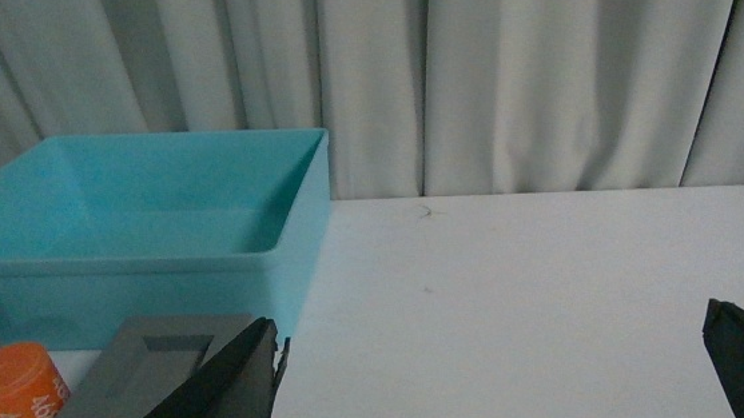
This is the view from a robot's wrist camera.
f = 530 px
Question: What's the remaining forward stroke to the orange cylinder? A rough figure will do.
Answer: ~15 cm

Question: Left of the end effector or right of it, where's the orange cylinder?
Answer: left

